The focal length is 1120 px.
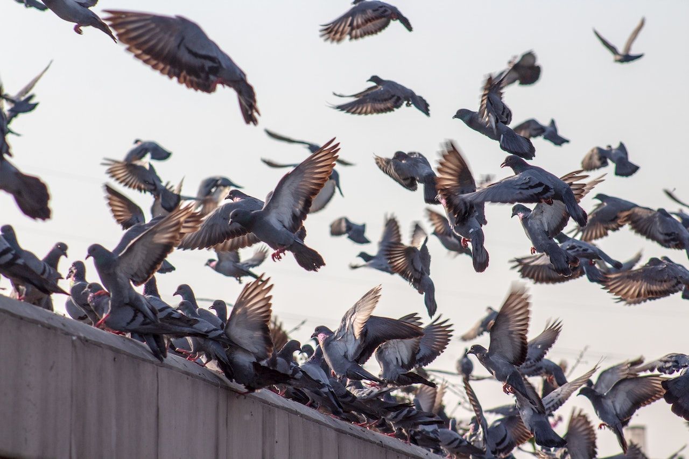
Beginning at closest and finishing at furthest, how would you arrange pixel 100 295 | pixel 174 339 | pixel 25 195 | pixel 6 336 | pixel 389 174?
pixel 6 336, pixel 25 195, pixel 100 295, pixel 174 339, pixel 389 174

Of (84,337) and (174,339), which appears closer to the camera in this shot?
(84,337)

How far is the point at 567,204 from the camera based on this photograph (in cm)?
1185

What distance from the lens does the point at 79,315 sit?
11.3m

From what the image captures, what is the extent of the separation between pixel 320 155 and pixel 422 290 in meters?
5.55

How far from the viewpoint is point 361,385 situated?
565 inches

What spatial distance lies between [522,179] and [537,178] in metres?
0.20

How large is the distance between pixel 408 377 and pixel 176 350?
3994 millimetres

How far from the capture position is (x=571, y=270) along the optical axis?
13305mm

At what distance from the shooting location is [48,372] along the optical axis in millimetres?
6781

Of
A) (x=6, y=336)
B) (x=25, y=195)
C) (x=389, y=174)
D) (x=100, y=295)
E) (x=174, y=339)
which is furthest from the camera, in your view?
(x=389, y=174)

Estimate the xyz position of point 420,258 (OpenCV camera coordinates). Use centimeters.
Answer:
(115, 44, 1691)

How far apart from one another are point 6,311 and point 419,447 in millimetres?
10222

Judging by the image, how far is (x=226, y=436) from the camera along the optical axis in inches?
370

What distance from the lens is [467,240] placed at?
1325cm

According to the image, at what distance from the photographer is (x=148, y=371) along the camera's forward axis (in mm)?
8125

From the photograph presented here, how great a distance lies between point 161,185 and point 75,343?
444 inches

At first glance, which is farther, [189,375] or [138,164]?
[138,164]

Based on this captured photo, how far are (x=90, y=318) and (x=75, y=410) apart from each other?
357 centimetres

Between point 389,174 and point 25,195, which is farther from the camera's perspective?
point 389,174

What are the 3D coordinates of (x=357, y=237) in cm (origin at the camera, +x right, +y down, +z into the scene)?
(27, 17, 2309)

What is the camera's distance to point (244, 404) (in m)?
9.88

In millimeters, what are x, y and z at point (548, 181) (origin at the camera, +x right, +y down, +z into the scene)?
(2177, -511, 11977)
